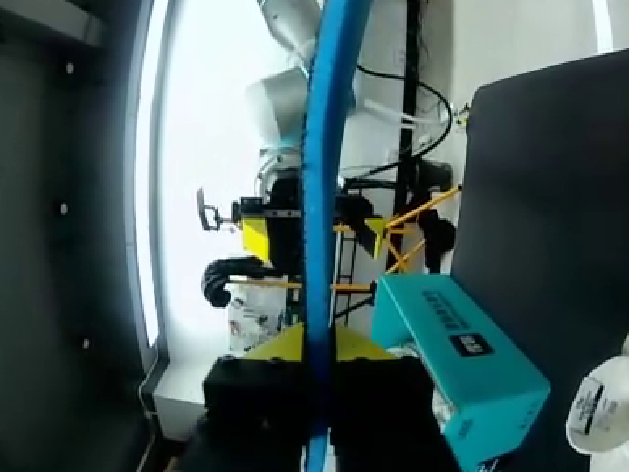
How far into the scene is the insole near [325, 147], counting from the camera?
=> 0.085m
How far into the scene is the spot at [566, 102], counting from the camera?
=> 0.330m
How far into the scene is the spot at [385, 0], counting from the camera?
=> 2.670m
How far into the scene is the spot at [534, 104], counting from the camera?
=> 0.401m
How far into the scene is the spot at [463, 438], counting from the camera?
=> 0.338m
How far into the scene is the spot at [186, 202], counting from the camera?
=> 3.148m
